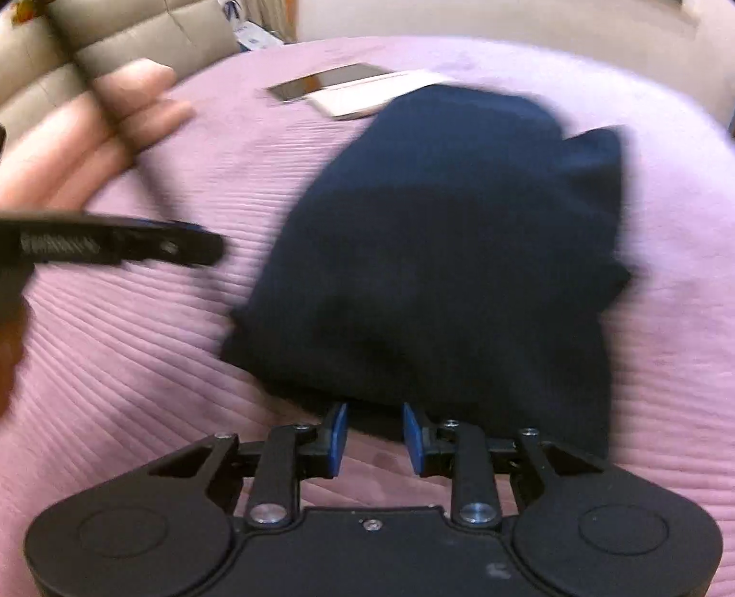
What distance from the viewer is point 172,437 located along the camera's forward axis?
202 millimetres

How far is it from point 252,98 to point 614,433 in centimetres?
83.8

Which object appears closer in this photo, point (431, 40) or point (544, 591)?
point (544, 591)

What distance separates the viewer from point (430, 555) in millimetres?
44

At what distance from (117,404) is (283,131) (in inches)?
17.27

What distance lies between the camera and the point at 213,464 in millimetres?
70

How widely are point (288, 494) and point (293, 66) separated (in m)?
1.05

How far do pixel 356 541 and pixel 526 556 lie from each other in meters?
0.03

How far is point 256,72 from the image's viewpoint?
0.88m

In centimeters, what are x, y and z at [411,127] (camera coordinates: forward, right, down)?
(24.7, 3.2, -13.0)

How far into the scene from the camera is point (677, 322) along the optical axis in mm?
200

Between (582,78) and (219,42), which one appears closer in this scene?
(582,78)

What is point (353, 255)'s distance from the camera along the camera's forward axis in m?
0.19

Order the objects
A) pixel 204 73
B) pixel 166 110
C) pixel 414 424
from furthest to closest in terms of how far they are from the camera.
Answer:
pixel 204 73, pixel 166 110, pixel 414 424

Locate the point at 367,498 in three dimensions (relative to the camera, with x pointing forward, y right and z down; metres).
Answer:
(0.165, 0.000, 0.104)

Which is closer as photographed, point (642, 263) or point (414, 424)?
point (414, 424)

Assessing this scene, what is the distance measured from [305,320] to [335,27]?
203.7 centimetres

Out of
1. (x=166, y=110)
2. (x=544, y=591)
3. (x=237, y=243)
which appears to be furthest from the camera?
(x=166, y=110)

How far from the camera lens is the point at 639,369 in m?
0.18

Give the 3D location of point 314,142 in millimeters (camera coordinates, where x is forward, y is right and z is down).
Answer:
(442, -71, -209)

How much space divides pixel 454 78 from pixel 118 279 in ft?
2.13

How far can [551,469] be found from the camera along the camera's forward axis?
64 millimetres

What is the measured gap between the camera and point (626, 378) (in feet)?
0.60
